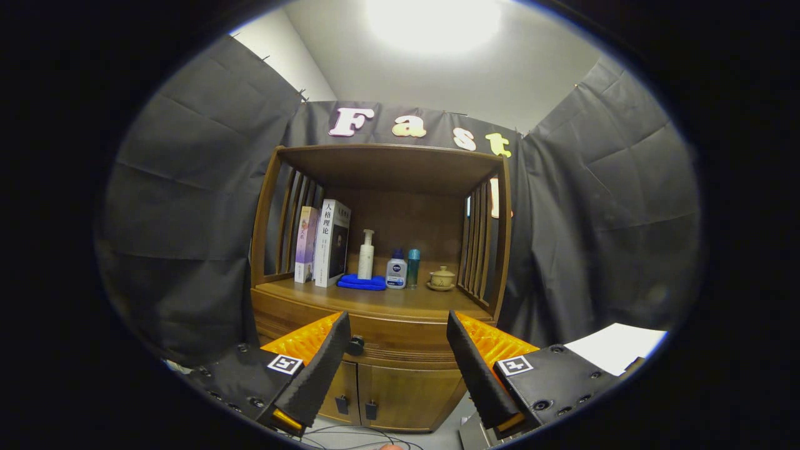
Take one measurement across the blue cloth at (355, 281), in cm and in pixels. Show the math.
Actual size ≈ 13.3 cm
Opposite edges: (339, 280), (385, 283)
Size in pixels = sqrt((385 - 339)^2 + (283 - 280)^2) = 46 px
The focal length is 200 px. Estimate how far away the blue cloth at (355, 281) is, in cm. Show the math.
Distance from the camera = focal length * actual size / size in pixels = 200 * 13.3 / 46 = 57.8 cm
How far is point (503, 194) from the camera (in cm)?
39.5
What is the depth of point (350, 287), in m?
0.532
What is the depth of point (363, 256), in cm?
61.7
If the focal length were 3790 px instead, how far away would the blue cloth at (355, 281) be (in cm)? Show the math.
Distance from the camera = focal length * actual size / size in pixels = 3790 * 13.3 / 46 = 1095.8 cm
